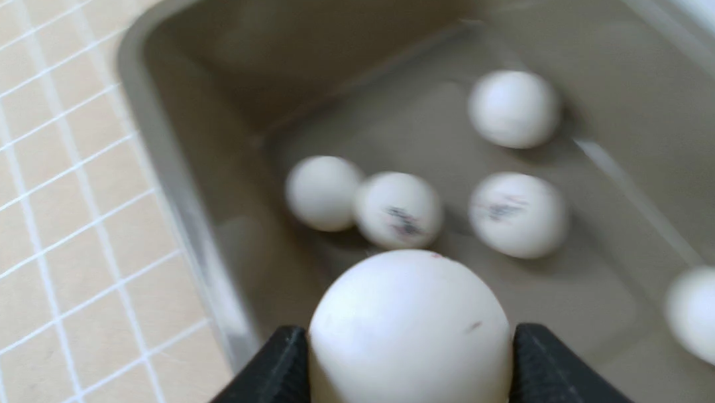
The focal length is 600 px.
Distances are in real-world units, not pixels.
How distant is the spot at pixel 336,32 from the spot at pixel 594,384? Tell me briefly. Straight line: 29.8cm.
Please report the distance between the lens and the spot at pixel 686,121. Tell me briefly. About 25.1cm.
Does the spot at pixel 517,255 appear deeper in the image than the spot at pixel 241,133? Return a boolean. False
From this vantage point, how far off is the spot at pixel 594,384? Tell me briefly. 8.7cm, roughly.
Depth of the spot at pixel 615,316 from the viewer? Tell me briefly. Maybe 27.0cm.
